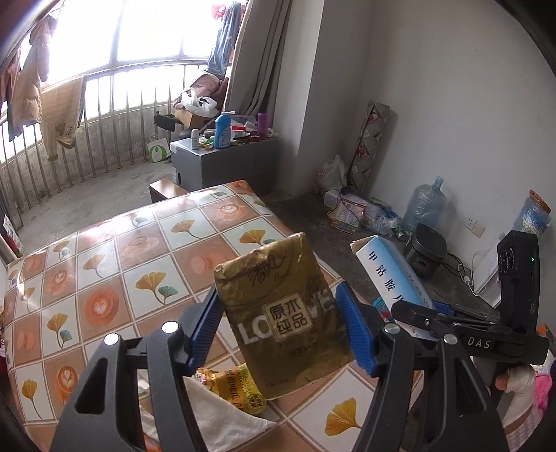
Depth reading at point (137, 188)? Tell me briefly.
Answer: From where the picture was taken, point (137, 188) is about 1380 millimetres away.
Depth estimate for point (243, 142), please. Tell me briefly.
Answer: Relative to the camera, point (243, 142) sits at a depth of 1083 millimetres.
Depth to point (230, 233), please. Tell me briefly.
Answer: From the lens, point (230, 233) is about 388 millimetres away.
I need to know: is point (268, 79) nearer the camera than point (403, 196) is? Answer yes or no.
Answer: Yes.
